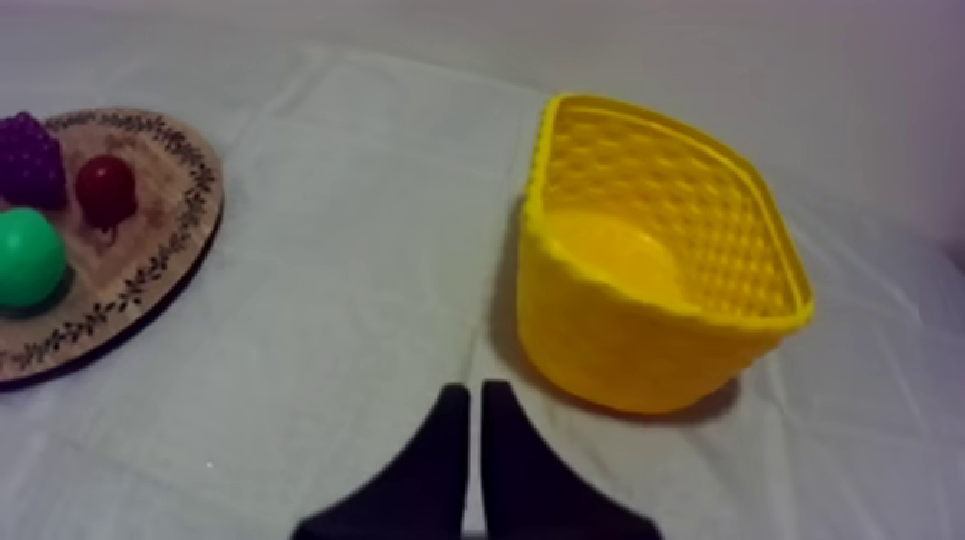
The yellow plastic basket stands 10.4 cm high.
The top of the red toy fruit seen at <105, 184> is 4.0 cm above the work surface.
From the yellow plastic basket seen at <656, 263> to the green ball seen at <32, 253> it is 45.0 cm.
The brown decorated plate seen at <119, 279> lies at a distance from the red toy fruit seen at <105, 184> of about 7.3 cm.
